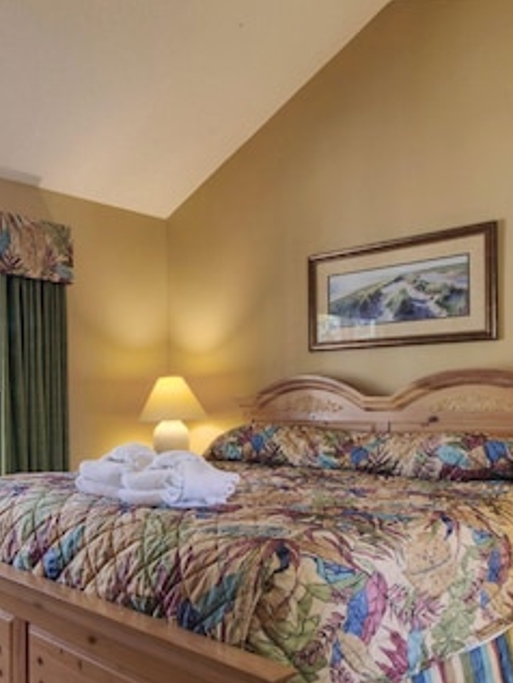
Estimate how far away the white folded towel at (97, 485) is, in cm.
231.7
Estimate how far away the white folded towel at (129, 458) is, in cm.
239.8
